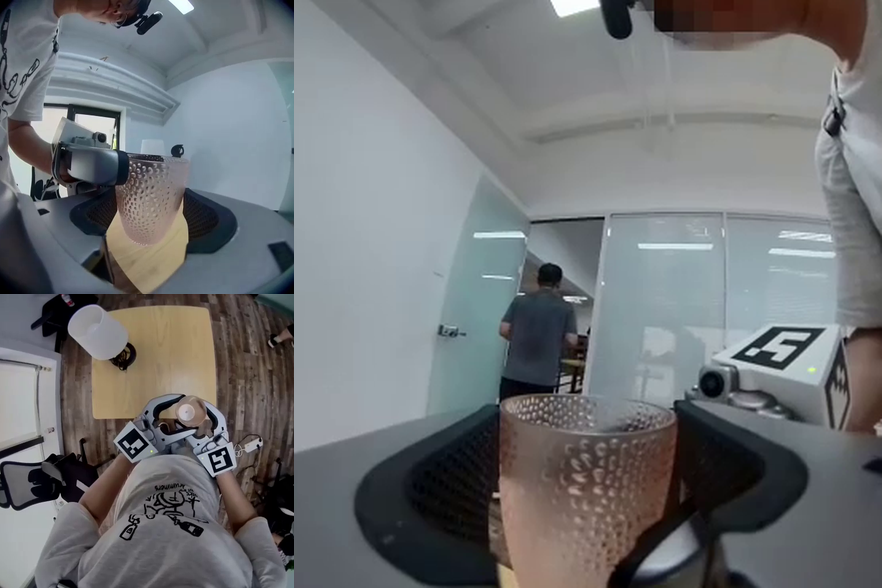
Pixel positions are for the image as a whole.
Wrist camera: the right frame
1. I need to know which of the point at (515, 277) and the point at (444, 233) is farther from the camera.
point at (515, 277)
2. Who's farther from the camera here, the point at (688, 369) or the point at (556, 160)?
point at (556, 160)
3. Can you tell how far the point at (457, 391) is from the camera? (Unit: m) Just the number.
1.74
